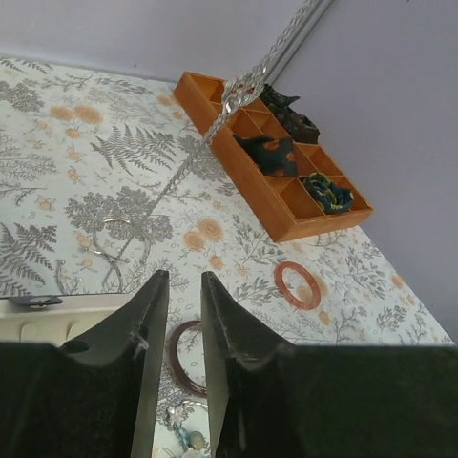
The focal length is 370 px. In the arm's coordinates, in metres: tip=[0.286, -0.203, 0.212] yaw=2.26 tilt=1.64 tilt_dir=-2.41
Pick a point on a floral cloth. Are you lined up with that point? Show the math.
Floral cloth: at (10, 155)
Spot straight below the gripper: (55, 424)
Error right in the image ≈ -0.118 m
Error up in the image ≈ 0.262 m
Image right, in the arm's axes = (cos(yaw), sin(yaw)) = (cos(2.26), sin(2.26)) = (-0.636, 0.772)
Image up, in the arm's axes = (-sin(yaw), cos(yaw)) = (-0.772, -0.636)
Move = error right × image right + error up × image up = -0.118 × (-0.636, 0.772) + 0.262 × (-0.772, -0.636) = (-0.127, -0.258) m
Target = tip + move = (0.286, -0.203) + (-0.127, -0.258) = (0.159, -0.461) m
Distance to move = √((-0.127)² + (-0.258)²) = 0.288 m
Lined up (within 0.02 m)? 0.288 ≥ 0.02, so no
